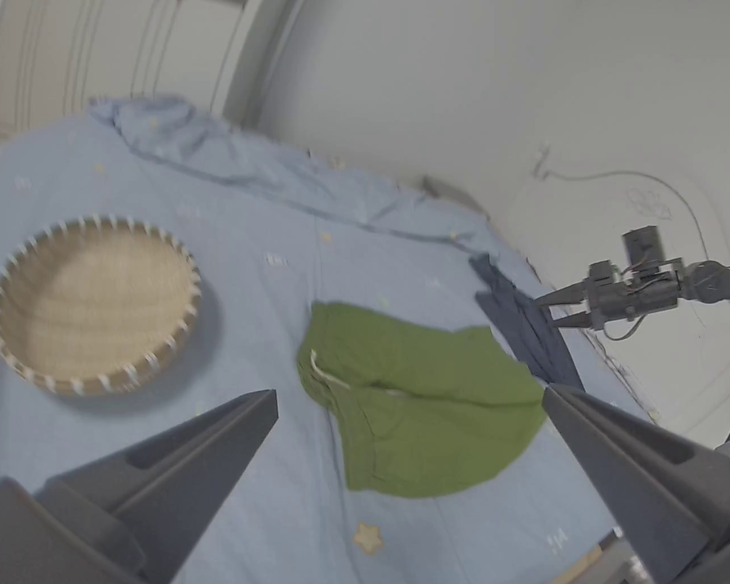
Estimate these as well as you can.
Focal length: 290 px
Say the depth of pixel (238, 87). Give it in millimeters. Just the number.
1097
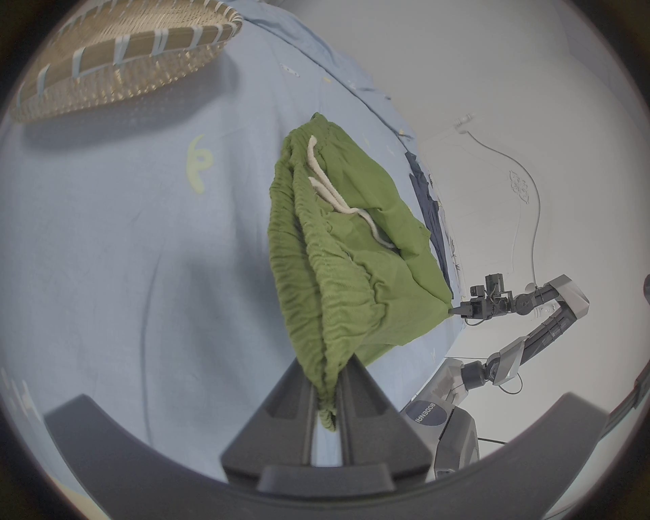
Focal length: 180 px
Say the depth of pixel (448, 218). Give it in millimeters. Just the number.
976
